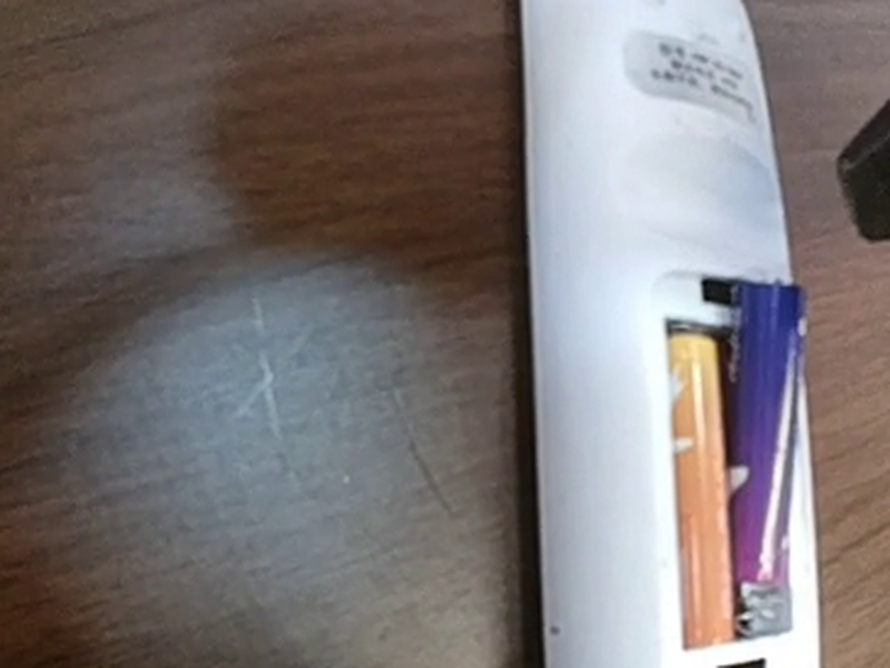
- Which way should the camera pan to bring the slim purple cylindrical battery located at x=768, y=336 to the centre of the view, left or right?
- right
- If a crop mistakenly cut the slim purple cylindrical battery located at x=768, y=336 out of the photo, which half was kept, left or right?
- left
